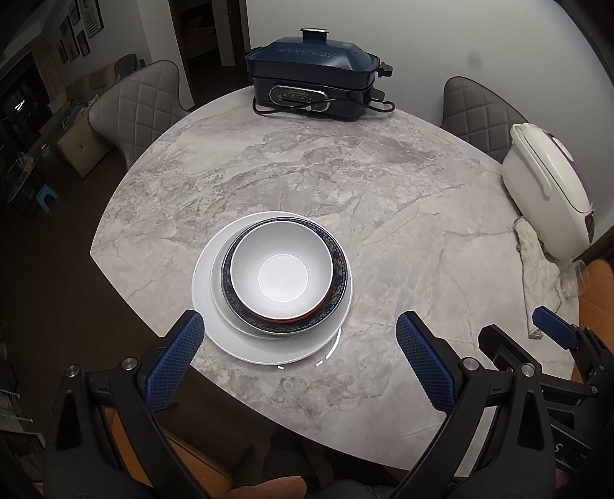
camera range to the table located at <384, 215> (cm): 39.1
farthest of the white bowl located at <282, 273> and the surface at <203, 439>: surface at <203, 439>
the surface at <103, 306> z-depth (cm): 106.5
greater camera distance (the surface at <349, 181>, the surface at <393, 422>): surface at <349, 181>
